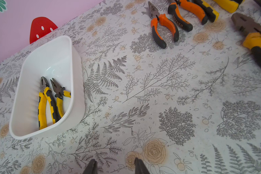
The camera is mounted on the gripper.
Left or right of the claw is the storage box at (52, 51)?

For the storage box at (52, 51), it's left.

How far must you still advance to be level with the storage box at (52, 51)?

11.5 in in the pointing direction.

